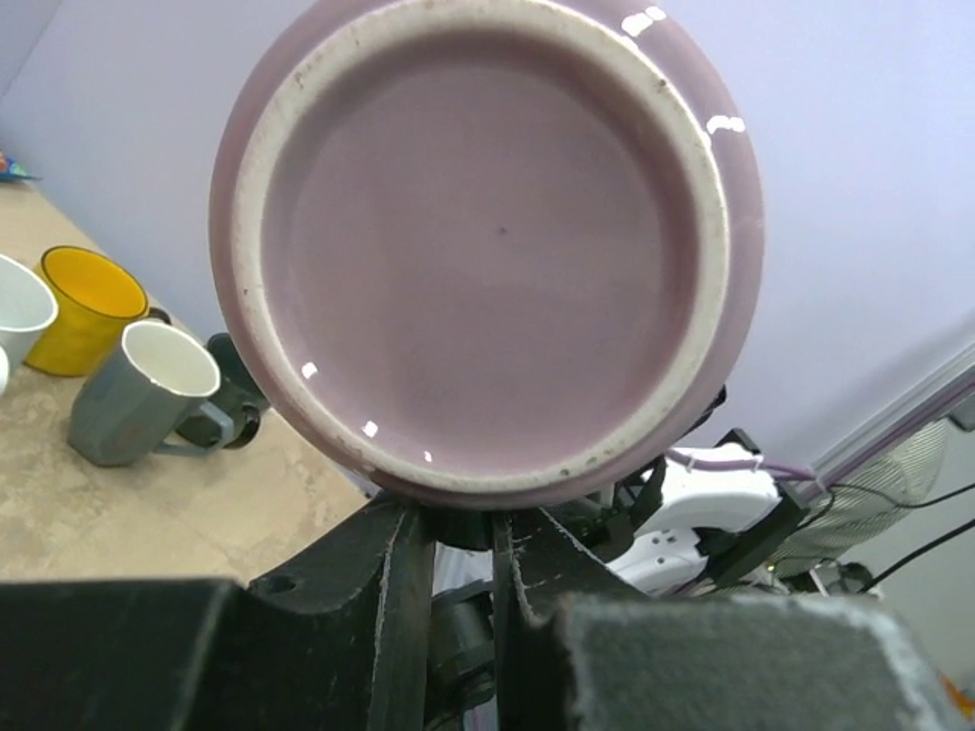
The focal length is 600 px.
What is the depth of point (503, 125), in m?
0.080
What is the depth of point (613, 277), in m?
0.085
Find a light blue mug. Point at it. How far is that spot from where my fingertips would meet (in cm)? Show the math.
Where the fingertips would meet: at (464, 468), depth ≈ 14.8 cm
Light blue mug: at (107, 422), depth ≈ 47.0 cm
Forward = object depth − fingertip depth = 47.0 − 14.8 = 32.2 cm
Right of the fingertips ≈ -30.4 cm
Down from the fingertips ≈ 1.7 cm
Total distance = √(forward² + right² + down²) = √(32.2² + (-30.4)² + 1.7²) = 44.3 cm
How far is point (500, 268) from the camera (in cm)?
8.5
